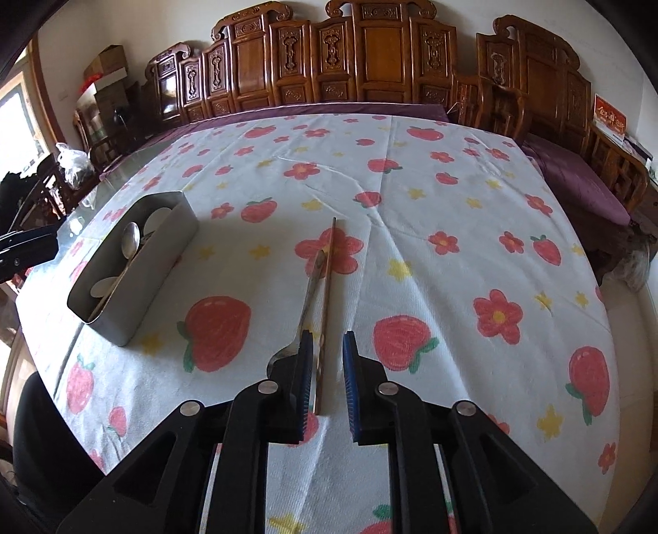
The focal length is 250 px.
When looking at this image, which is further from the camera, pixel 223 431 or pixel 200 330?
pixel 200 330

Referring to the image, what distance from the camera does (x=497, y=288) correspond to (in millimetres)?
210

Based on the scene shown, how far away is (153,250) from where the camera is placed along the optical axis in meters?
0.237

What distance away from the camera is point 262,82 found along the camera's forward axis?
1.035 m

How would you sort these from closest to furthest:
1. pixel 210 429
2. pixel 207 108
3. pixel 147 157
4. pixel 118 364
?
pixel 210 429, pixel 118 364, pixel 147 157, pixel 207 108

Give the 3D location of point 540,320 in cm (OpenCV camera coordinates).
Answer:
(20.9, 4.3, 18.0)

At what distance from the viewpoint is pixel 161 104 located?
1.214m

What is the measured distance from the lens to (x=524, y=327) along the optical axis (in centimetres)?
18.0

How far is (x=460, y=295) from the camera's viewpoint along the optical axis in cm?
21.1

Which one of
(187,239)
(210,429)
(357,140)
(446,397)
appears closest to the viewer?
(210,429)

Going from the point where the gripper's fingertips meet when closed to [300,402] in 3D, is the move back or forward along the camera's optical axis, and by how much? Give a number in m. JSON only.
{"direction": "back", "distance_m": 0.054}

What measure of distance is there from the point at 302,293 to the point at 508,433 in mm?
219

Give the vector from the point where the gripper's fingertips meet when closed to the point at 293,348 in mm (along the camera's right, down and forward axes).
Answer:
(-29, 21, 69)

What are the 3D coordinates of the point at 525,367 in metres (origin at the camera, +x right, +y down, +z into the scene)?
(0.171, 0.078, 0.159)

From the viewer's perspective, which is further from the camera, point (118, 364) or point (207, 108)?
point (207, 108)

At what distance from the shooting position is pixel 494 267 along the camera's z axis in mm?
225

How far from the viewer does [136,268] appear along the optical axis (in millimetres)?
216

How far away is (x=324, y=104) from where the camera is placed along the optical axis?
990 millimetres

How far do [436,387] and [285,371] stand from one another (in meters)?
0.133

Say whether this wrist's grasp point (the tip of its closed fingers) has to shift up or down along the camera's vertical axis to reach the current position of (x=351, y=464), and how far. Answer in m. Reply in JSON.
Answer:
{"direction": "down", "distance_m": 0.093}

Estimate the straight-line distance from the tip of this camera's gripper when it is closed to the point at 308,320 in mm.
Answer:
87

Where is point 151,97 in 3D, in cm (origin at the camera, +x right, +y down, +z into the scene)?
(-130.1, -133.3, 116.8)

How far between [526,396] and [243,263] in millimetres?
303

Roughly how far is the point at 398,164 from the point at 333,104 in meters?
0.876

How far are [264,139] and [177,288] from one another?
0.392 m

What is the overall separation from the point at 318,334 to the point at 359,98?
3.991ft

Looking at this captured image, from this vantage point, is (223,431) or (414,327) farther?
(414,327)
